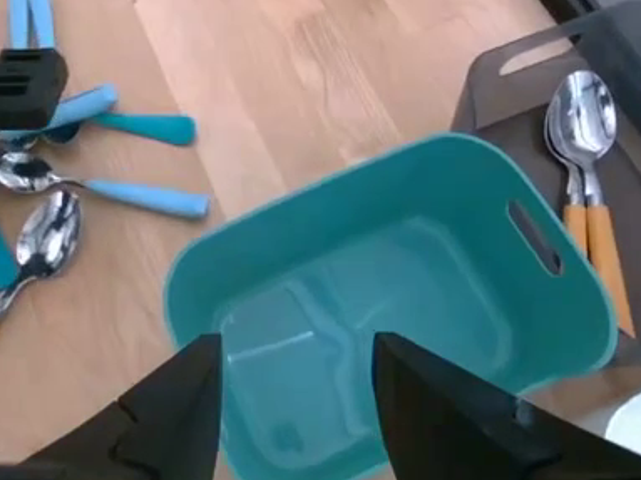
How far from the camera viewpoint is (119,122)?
1.258 feet

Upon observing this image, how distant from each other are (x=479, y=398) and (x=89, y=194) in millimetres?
345

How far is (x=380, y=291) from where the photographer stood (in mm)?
358

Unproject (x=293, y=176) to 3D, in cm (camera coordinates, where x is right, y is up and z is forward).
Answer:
(-2.0, 4.5, 38.7)

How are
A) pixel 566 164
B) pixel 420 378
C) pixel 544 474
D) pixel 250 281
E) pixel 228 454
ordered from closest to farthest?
pixel 544 474 < pixel 420 378 < pixel 228 454 < pixel 250 281 < pixel 566 164

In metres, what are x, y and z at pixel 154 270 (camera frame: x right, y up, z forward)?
(-0.111, -0.020, 0.351)

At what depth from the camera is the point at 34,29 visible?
412 millimetres

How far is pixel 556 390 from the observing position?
34.8 cm

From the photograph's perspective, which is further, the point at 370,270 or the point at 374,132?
the point at 374,132

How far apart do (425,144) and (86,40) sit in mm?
283

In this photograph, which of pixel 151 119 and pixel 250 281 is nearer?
pixel 250 281

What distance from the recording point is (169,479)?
0.060 m

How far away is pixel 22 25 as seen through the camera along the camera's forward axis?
0.407m

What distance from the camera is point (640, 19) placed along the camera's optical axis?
380 mm

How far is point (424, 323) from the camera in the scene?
35.3cm

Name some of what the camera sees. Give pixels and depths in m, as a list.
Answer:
- teal bin [395,318]: 0.352 m

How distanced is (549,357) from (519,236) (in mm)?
68

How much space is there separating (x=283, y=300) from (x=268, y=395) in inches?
2.40
